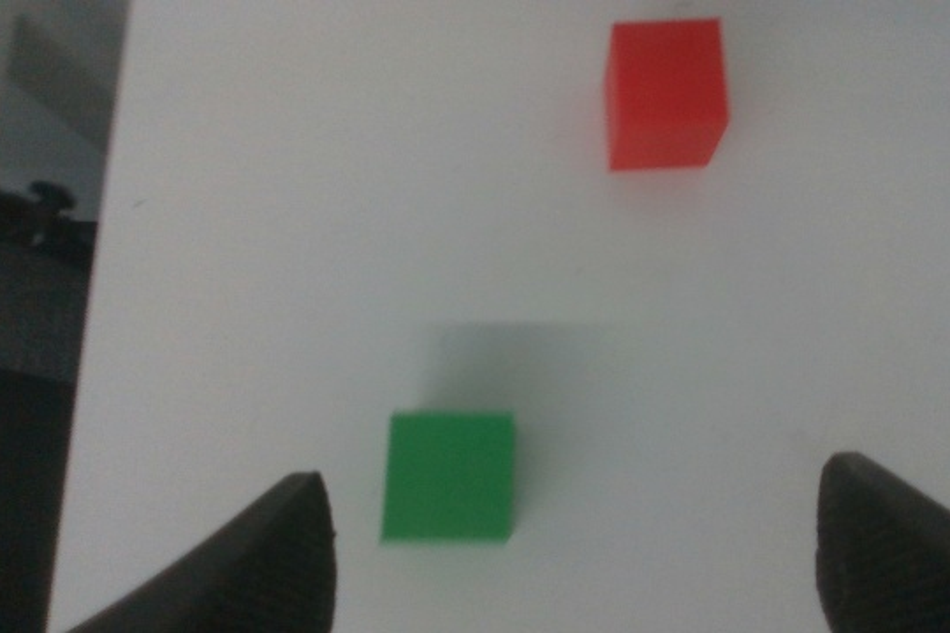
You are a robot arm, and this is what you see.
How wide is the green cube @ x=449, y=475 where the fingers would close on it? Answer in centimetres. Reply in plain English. Maybe 4.8 cm.
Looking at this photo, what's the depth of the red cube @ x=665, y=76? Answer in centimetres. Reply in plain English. 35.1 cm or so.
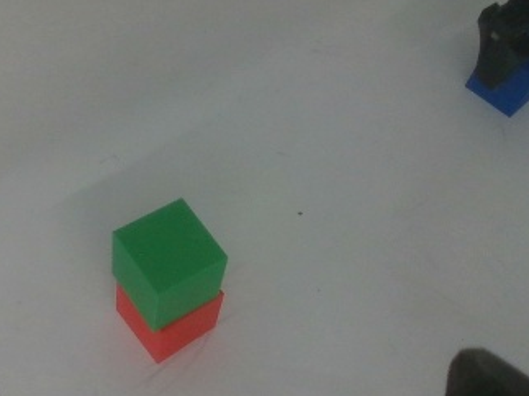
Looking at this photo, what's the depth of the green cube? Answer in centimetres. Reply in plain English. 43.7 cm or so.
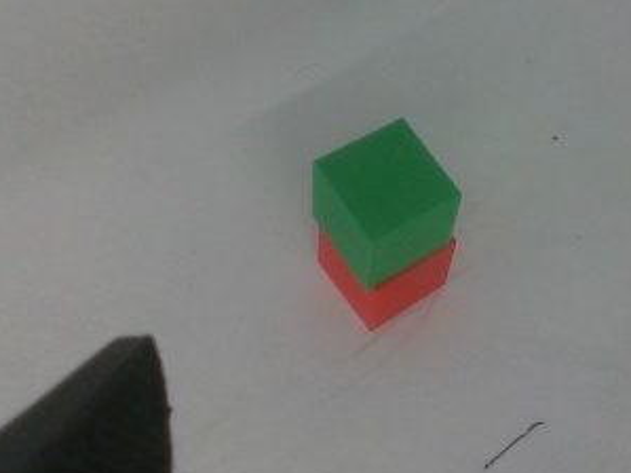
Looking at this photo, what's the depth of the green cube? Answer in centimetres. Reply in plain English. 43.7 cm or so.
